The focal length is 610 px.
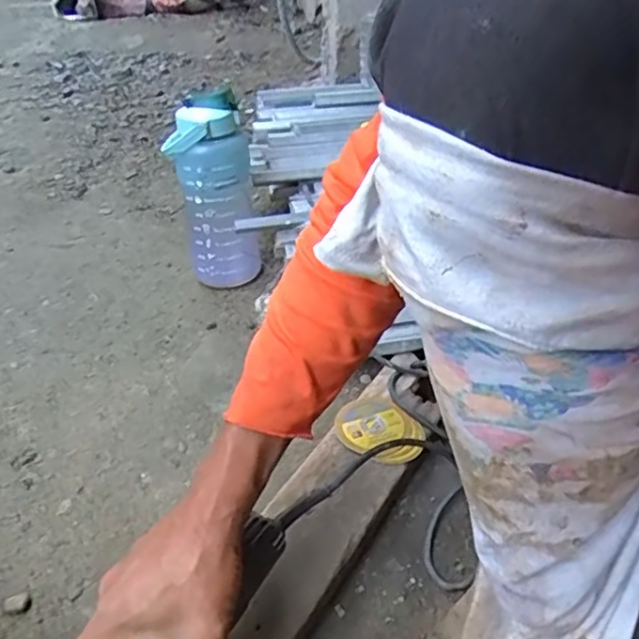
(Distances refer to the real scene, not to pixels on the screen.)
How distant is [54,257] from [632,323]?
1072 millimetres

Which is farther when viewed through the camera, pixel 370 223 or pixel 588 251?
pixel 370 223

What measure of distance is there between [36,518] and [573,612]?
535mm

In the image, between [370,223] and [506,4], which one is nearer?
[506,4]

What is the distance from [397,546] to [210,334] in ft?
1.35

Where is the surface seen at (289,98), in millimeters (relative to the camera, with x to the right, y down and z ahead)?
(-57, -428, 1180)

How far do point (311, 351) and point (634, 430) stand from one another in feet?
0.66

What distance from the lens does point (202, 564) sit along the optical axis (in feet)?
1.28

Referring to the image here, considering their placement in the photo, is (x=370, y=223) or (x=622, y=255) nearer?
(x=622, y=255)

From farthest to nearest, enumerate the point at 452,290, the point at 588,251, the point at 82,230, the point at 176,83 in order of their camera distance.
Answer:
1. the point at 176,83
2. the point at 82,230
3. the point at 452,290
4. the point at 588,251

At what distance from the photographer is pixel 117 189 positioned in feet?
4.36

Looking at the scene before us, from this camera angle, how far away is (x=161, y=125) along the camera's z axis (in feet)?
5.29

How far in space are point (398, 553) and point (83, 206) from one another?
3.291 ft

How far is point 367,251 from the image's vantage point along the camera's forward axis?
337 mm

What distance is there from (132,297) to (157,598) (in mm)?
658

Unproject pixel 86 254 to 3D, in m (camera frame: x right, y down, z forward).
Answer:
(-0.422, -0.118, 1.105)

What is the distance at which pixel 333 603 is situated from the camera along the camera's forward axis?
55.7 centimetres

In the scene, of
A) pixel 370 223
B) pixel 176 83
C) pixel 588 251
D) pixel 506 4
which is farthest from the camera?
pixel 176 83

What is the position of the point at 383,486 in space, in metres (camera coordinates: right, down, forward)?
(0.064, 0.166, 0.608)

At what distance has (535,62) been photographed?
6.71 inches

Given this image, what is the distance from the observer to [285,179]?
3.337 feet

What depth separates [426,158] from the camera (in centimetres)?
19.9

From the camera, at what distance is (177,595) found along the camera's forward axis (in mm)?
387
